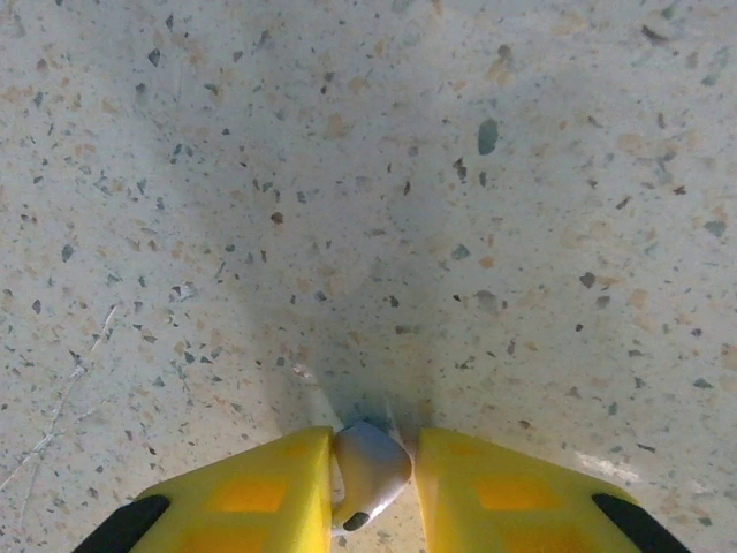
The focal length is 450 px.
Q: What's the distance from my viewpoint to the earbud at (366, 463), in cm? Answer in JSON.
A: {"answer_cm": 8.8}
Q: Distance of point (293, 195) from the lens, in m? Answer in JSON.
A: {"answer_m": 0.086}
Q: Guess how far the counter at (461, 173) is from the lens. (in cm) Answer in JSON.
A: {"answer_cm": 7.7}
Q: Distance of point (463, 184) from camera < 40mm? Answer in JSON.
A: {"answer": false}
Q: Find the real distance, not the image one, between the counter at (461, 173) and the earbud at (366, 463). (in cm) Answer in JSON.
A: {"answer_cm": 5.7}
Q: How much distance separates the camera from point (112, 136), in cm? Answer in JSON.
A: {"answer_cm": 9.2}
